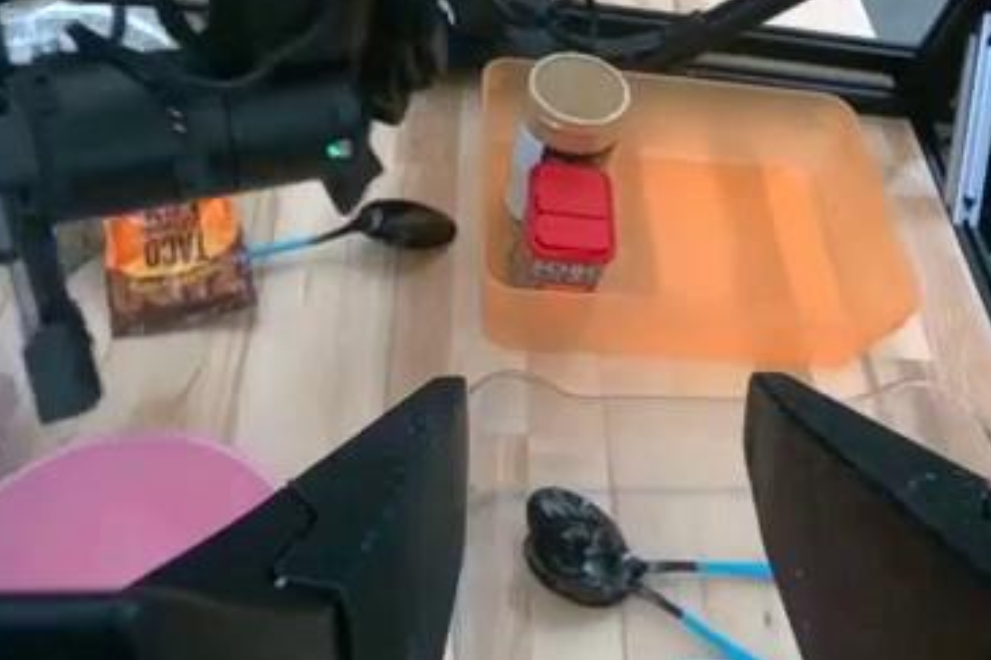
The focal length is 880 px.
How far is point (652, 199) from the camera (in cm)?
60.8
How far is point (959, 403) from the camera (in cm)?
54.7
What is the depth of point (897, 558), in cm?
7.2
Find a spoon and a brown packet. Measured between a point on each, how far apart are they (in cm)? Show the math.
Spoon: pixel (384, 229), depth ≈ 53.7 cm
Brown packet: pixel (169, 264), depth ≈ 49.5 cm
Difference in the image plane ≈ 11.6 cm
Depth difference = 53.7 - 49.5 = 4.2 cm
Distance = sqrt(difference in the image plane^2 + depth difference^2) = sqrt(11.6^2 + 4.2^2) = 12.3 cm
